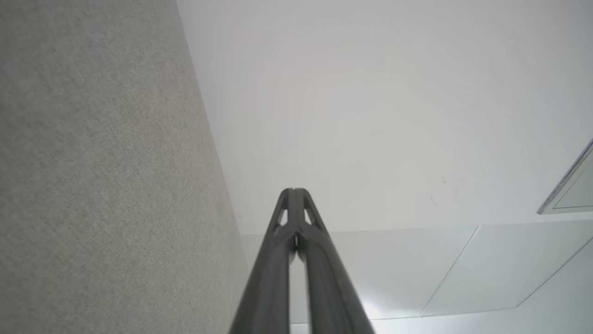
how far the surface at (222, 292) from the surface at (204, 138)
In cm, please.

Straight line: 27.2 cm.

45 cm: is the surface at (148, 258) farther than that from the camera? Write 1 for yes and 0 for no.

0

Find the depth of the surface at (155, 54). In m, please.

Around 0.236 m.

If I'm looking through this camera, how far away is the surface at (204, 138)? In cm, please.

Depth: 35.5 cm.

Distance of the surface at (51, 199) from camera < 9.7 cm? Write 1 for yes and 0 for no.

0

